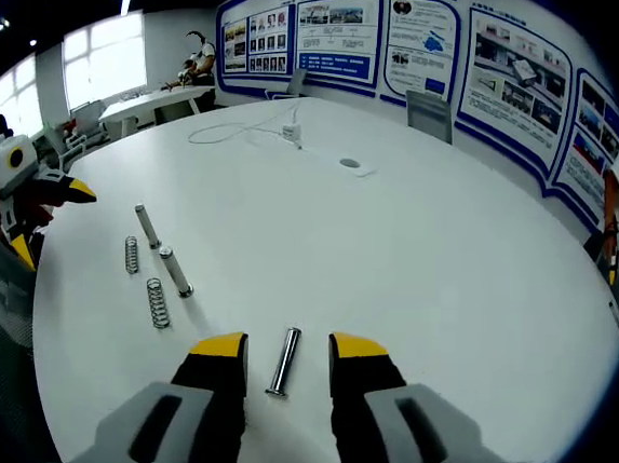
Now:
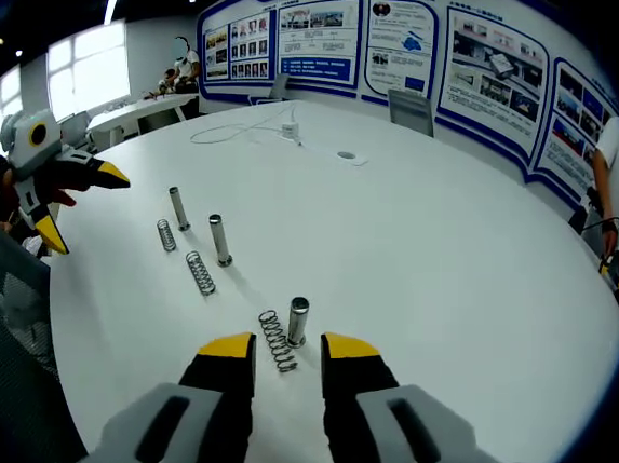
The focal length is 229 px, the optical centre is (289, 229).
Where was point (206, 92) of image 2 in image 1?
[224, 84]
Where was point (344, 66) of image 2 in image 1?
[363, 64]
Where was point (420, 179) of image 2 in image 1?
[431, 196]
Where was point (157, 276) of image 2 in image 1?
[121, 299]
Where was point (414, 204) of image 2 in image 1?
[418, 229]
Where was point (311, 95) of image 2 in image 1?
[329, 92]
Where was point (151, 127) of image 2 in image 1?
[165, 119]
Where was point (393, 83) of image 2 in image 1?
[413, 84]
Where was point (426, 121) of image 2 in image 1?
[444, 126]
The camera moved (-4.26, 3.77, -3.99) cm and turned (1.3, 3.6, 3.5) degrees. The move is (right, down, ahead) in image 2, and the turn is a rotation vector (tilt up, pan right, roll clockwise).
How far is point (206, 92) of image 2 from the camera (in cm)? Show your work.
In image 1: (224, 84)
Lens distortion: too large to triangulate
Depth ≈ 378.4 cm
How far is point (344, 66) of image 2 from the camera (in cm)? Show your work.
In image 1: (363, 64)
Lens distortion: too large to triangulate
Depth ≈ 186.8 cm
